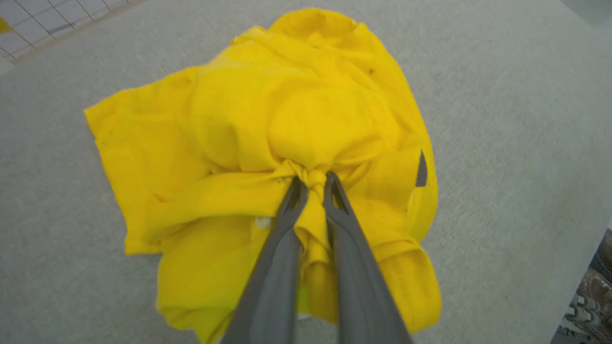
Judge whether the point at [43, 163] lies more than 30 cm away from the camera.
no
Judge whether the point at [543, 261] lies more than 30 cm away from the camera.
no
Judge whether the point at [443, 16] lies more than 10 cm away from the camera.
yes
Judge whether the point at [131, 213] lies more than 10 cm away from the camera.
yes
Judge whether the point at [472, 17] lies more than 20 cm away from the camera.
yes
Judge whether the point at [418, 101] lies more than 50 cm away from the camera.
no
